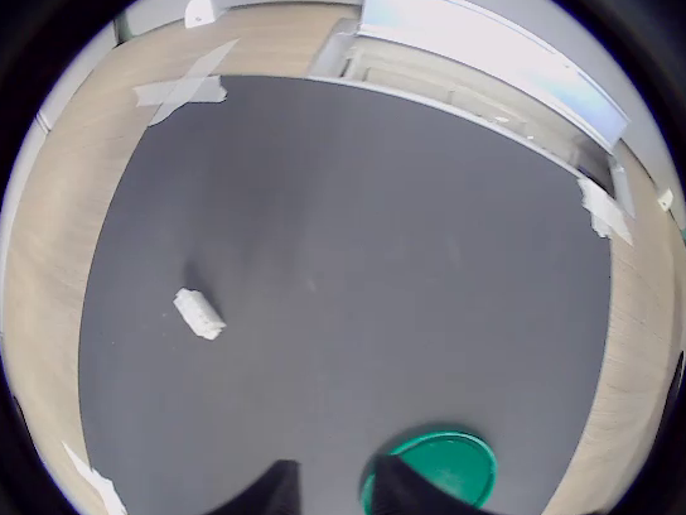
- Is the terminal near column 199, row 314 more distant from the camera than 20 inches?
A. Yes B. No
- B
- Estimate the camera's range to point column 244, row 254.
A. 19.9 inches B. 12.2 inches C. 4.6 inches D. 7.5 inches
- D
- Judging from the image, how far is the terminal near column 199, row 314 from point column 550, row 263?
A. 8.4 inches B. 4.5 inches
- A
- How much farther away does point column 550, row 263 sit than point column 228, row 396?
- 1.0 inches
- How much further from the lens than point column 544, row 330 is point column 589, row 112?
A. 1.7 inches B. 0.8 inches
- A
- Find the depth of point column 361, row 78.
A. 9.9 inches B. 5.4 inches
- A
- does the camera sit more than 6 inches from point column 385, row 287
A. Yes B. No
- A
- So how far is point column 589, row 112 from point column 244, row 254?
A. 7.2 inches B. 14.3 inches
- B
